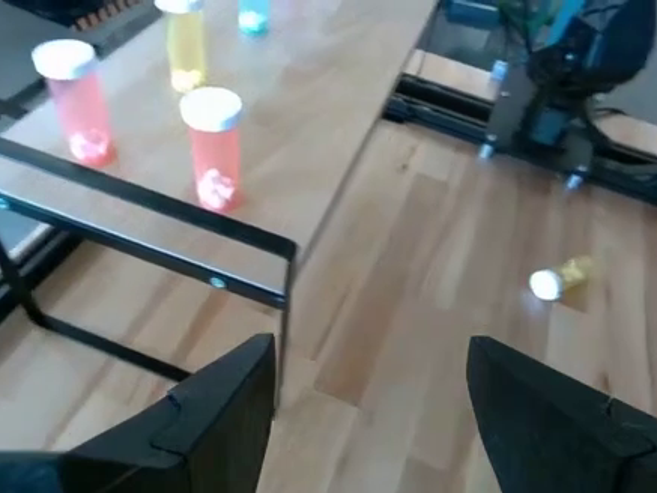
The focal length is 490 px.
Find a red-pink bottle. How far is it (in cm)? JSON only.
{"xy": [65, 57], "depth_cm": 23.6}
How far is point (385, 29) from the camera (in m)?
0.426
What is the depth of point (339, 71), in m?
0.370
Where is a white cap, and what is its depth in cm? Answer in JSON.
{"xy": [211, 105], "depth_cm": 22.4}
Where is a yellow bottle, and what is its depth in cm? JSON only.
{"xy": [191, 35], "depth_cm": 30.8}
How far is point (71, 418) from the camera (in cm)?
33.1
